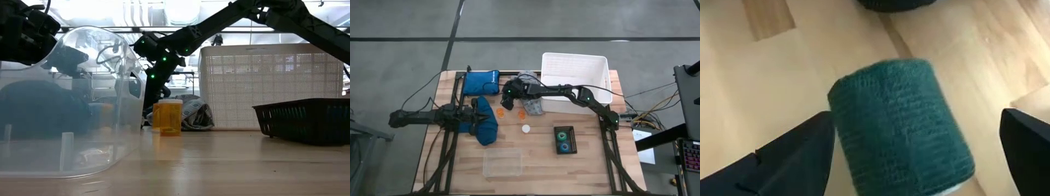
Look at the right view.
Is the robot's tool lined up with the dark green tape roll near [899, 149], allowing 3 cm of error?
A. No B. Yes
B. Yes
